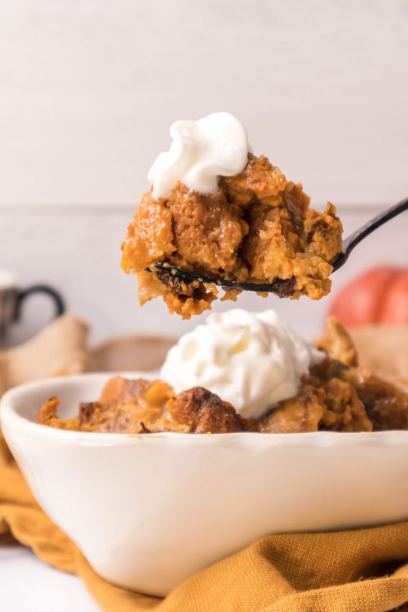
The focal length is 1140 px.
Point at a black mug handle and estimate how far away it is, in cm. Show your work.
Position in the image: (40, 290)
Endpoints: (17, 299), (62, 298)
Apparent span = sqrt((62 - 17)^2 + (299 - 298)^2) = 45 px
Actual span ≈ 2.8 cm
Distance = focal length * actual span / apparent span = 1140 * 2.8 / 45 = 70.9 cm
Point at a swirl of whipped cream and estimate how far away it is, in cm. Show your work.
Position in the image: (241, 360)
Endpoints: (165, 360), (320, 360)
Apparent span = 320 - 165 = 155 px
Actual span ≈ 5.4 cm
Distance = focal length * actual span / apparent span = 1140 * 5.4 / 155 = 39.7 cm
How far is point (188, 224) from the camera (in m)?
0.35
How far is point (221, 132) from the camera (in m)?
0.36
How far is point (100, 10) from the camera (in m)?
0.71
